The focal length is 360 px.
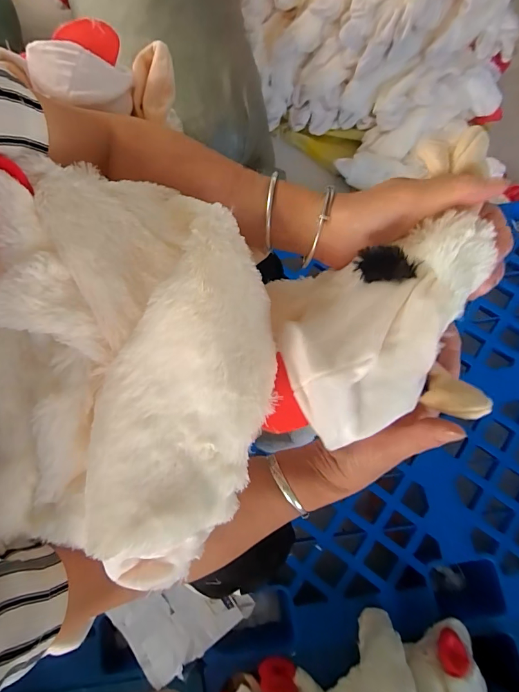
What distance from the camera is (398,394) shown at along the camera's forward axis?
0.25 metres

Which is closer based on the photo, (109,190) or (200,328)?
(200,328)

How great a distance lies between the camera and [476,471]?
98.6cm

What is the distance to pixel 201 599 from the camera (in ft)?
2.52

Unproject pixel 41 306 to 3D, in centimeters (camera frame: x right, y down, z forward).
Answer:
(-13.3, -2.3, 20.2)

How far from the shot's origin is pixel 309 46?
1.17 meters

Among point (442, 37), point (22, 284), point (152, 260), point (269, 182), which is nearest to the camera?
point (22, 284)

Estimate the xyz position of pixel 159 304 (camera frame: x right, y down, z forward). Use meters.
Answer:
(-0.060, -0.023, 0.204)

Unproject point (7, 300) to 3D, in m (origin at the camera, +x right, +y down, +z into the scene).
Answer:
(-0.151, -0.027, 0.196)

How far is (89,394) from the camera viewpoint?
218 mm

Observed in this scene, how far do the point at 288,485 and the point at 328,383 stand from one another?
13.0cm

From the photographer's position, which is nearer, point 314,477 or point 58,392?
point 58,392

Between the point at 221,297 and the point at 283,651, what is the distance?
0.93m

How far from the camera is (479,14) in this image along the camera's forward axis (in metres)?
1.06

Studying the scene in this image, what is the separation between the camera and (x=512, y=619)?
3.017ft

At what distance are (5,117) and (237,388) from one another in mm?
232

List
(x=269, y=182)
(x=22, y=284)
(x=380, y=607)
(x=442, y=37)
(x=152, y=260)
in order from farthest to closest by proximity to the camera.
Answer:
(x=442, y=37) > (x=380, y=607) > (x=269, y=182) > (x=152, y=260) > (x=22, y=284)

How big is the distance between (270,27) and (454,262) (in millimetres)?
1408

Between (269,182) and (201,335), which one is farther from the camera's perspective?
(269,182)

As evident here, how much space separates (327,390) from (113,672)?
876 millimetres

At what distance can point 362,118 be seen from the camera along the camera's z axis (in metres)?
1.25

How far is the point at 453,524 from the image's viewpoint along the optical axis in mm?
937

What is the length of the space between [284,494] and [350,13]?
1.28 meters
